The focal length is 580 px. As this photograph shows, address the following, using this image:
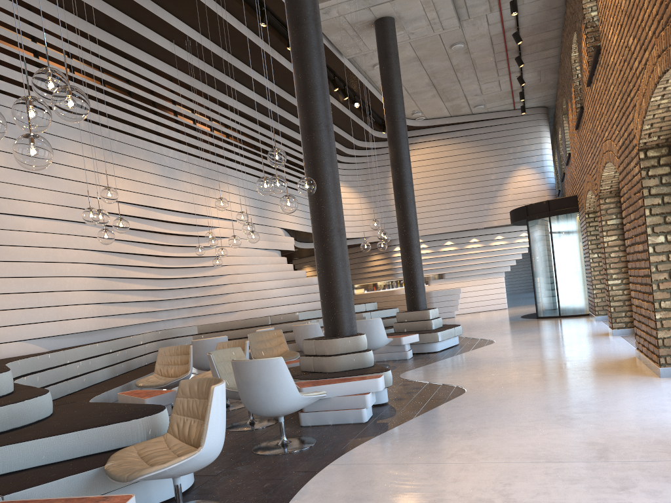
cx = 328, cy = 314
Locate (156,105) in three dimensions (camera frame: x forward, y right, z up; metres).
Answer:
(9.69, -2.89, 3.50)

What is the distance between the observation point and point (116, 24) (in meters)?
8.31

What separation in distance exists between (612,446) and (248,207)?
962 cm

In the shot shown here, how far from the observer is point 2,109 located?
6622 millimetres

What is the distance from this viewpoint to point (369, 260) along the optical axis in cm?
1984

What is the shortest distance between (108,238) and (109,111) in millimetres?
3499

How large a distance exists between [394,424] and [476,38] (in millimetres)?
10065

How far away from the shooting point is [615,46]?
6.24 metres

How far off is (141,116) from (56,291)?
3398 mm

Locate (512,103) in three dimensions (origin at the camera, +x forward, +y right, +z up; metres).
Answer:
(17.03, 5.42, 6.20)

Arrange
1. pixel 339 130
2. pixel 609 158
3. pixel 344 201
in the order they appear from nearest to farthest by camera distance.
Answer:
pixel 609 158 < pixel 339 130 < pixel 344 201

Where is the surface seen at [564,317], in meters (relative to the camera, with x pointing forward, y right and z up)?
(13.52, 5.52, -0.08)

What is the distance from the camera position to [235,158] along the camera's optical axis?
11.8m

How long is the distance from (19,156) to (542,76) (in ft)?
49.7

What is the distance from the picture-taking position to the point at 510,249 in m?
19.3

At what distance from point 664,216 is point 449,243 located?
13.4 m

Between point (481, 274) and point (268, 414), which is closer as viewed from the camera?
point (268, 414)

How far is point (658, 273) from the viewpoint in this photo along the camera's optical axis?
556 cm

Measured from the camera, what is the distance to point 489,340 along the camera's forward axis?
10634mm

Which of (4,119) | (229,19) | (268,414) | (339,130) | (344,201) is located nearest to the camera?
(4,119)

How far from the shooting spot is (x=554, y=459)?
358 cm

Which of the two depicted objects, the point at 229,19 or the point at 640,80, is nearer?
the point at 640,80

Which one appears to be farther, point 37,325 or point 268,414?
point 37,325
